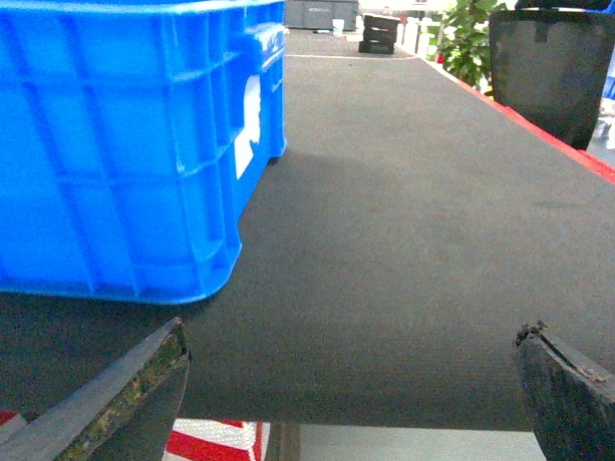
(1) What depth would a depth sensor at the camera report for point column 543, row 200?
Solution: 441 millimetres
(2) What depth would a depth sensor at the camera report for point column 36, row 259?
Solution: 254 millimetres
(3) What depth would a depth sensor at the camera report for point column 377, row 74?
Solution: 1172 millimetres
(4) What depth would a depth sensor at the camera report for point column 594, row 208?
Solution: 428 millimetres
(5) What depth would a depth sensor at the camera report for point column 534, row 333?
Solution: 93 millimetres
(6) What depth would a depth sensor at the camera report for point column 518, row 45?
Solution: 1524 millimetres
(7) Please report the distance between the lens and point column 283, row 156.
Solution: 539 millimetres
